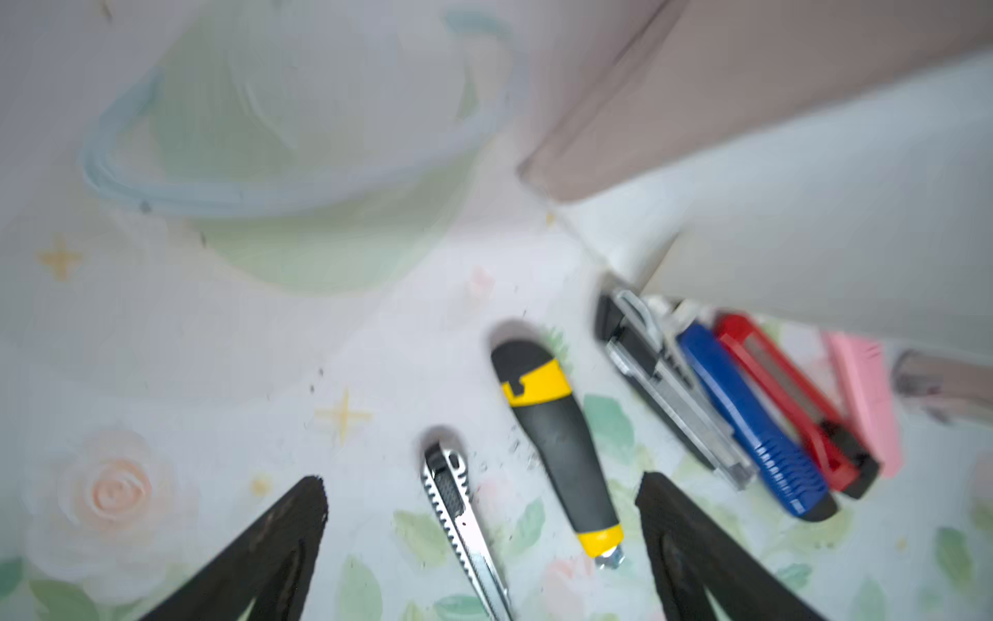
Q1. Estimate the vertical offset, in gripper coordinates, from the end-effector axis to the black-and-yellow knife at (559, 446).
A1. down: 8.1 cm

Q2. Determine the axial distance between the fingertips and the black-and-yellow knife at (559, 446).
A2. about 8.9 cm

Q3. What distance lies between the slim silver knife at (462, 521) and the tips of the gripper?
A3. about 14.6 cm

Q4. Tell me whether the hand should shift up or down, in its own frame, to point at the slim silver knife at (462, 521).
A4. down

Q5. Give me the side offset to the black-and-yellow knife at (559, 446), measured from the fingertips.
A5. right: 4.4 cm

